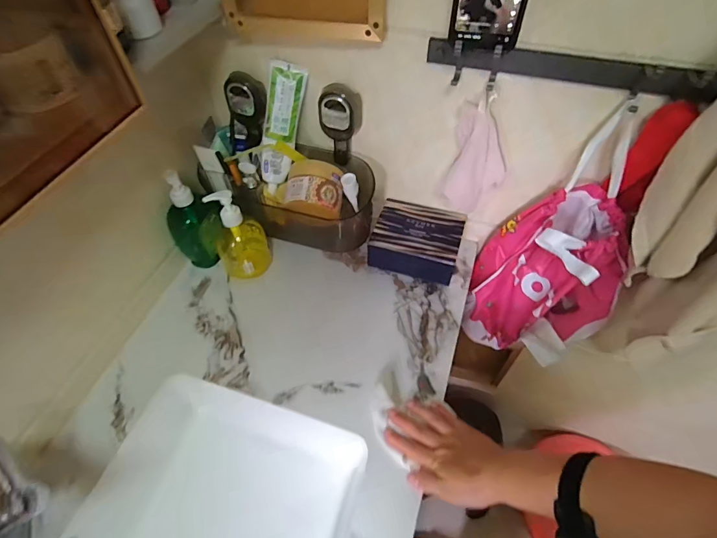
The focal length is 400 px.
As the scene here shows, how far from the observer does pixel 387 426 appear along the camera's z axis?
537 millimetres

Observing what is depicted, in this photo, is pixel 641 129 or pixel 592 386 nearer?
pixel 641 129

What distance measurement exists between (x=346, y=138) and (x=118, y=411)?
535 millimetres

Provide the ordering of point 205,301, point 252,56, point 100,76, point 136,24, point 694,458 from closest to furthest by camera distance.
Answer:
point 100,76, point 136,24, point 252,56, point 205,301, point 694,458

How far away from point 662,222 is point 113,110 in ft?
2.00

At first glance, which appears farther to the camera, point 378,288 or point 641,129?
point 378,288

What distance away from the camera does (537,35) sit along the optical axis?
1.473ft

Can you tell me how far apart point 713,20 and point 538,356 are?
51.8 centimetres

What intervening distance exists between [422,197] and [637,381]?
925 mm

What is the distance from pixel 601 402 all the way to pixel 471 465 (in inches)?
40.02

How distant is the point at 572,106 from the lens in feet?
1.67

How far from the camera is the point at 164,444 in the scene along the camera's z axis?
2.017ft

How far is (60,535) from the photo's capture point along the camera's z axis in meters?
0.49

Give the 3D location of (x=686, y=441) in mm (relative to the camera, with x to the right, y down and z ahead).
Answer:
(932, 490, 1127)

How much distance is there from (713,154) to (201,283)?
725mm

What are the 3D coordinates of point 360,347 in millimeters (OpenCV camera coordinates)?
(4, 125, 632)

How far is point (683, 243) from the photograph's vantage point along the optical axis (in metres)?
0.46

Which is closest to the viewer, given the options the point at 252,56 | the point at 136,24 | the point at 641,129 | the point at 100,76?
the point at 100,76

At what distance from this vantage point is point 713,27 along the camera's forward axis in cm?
39.6

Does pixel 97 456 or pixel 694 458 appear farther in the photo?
pixel 694 458

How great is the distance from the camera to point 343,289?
70.9 cm

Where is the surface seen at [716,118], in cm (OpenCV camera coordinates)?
(35.7, -15.0, 39.5)

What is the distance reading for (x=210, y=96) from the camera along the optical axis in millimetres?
659
